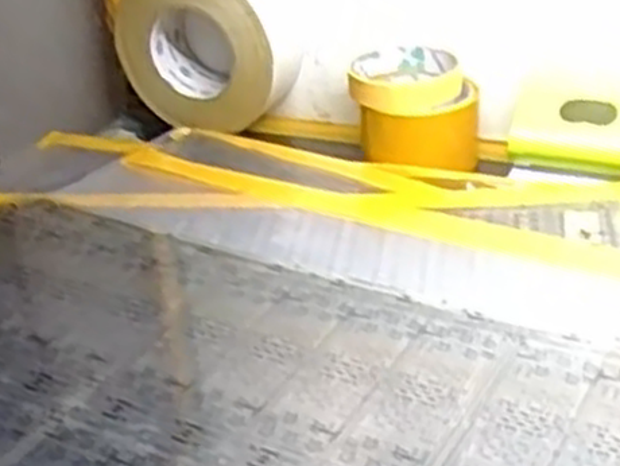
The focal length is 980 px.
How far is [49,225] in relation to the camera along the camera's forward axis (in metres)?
0.68

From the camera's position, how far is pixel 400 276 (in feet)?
1.97

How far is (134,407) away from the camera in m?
0.50

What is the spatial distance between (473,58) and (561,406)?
37.8 cm

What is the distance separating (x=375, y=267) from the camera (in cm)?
61.2

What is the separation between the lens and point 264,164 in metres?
0.77

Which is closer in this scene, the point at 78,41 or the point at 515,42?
the point at 515,42

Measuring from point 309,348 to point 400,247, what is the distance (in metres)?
0.12

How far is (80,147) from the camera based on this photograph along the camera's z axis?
0.83 m

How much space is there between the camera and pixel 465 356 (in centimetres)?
52.0

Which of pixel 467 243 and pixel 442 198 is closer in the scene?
pixel 467 243

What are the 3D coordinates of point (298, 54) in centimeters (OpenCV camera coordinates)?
(-1.0, -14.8, 82.6)

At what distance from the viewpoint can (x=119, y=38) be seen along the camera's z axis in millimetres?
825

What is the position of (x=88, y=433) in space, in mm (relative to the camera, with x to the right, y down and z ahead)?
(-110, 99, 479)

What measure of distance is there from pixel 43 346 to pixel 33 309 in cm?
4.2

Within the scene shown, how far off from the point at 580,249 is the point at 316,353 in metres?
0.19

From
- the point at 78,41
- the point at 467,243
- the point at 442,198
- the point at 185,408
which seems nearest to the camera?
the point at 185,408

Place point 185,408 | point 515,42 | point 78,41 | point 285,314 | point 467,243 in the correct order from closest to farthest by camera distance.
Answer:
point 185,408 → point 285,314 → point 467,243 → point 515,42 → point 78,41

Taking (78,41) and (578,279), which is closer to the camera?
(578,279)

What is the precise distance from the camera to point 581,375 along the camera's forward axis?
0.50 metres

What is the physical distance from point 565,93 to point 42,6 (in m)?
0.55

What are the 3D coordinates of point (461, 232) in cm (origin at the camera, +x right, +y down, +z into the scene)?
(10.0, 0.0, 64.5)

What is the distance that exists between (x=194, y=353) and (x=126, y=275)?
10.6 centimetres
